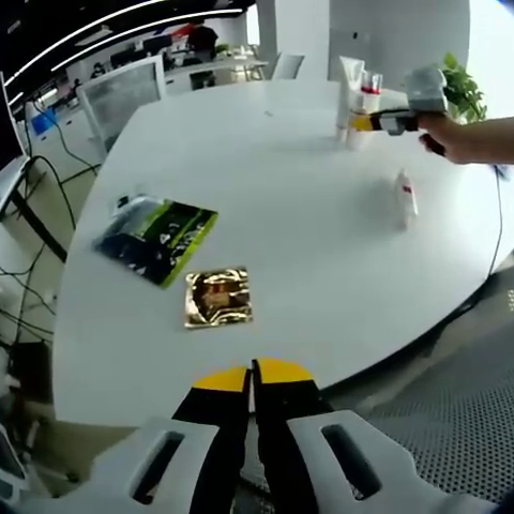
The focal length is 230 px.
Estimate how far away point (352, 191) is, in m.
0.303
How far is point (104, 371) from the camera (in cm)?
17.3
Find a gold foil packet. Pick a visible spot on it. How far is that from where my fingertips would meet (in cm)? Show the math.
Where the fingertips would meet: pixel (247, 344), depth: about 12.4 cm
Gold foil packet: pixel (217, 295), depth: about 22.0 cm
Forward = object depth - fingertip depth = 22.0 - 12.4 = 9.6 cm
Right of the fingertips: about -3.1 cm
Down from the fingertips: about -1.3 cm
Total distance = sqrt(forward^2 + right^2 + down^2) = sqrt(9.6^2 + (-3.1)^2 + (-1.3)^2) = 10.2 cm
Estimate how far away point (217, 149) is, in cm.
39.9
